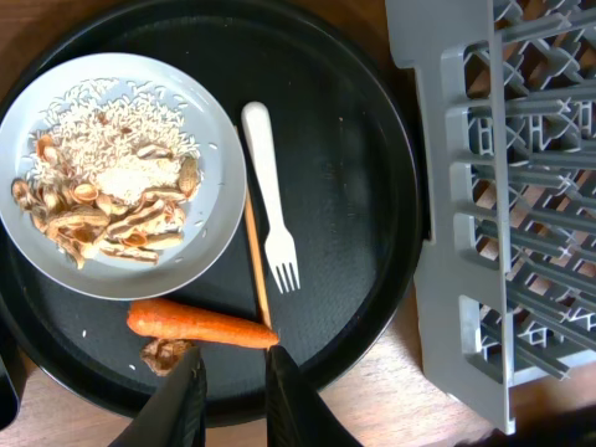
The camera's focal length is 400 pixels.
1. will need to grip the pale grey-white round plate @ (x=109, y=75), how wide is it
Something like 18.6 cm.
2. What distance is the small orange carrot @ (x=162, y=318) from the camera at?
The camera is 32.1 cm from the small orange carrot @ (x=162, y=318).
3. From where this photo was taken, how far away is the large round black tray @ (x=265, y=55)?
31.8 cm.
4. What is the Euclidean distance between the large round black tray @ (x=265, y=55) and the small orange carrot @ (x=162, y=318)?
roughly 22.4 cm
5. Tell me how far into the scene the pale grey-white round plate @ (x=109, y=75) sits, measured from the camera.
29.8 cm or so.
